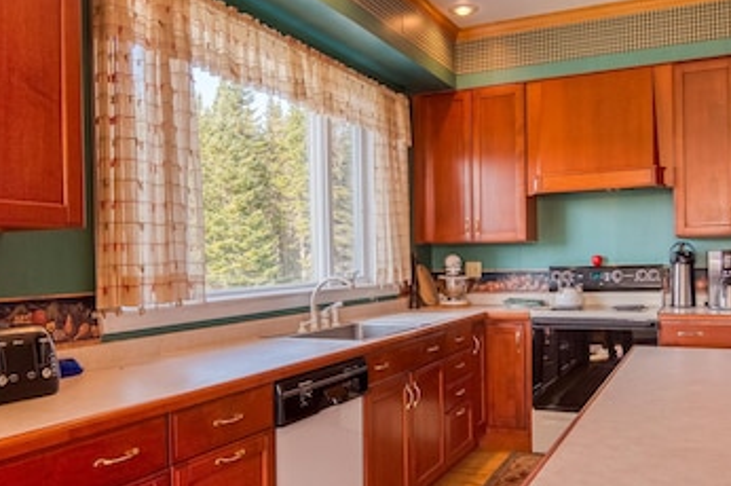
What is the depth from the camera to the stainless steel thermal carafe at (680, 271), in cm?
396.7
